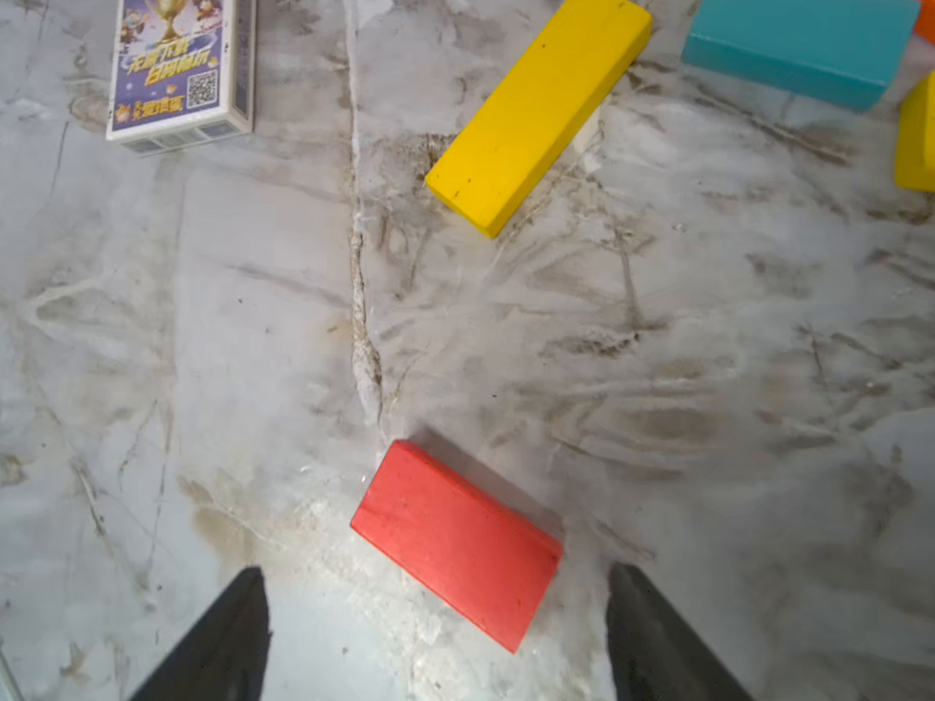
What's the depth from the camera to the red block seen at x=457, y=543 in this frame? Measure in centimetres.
15.8 centimetres
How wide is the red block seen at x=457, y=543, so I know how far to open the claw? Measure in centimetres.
3.1 centimetres
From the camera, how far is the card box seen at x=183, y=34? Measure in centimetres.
22.7 centimetres
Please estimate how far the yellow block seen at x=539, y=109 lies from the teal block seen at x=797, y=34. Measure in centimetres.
8.2 centimetres
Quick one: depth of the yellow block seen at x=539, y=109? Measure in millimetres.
183 millimetres
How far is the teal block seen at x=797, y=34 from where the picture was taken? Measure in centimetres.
16.7 centimetres
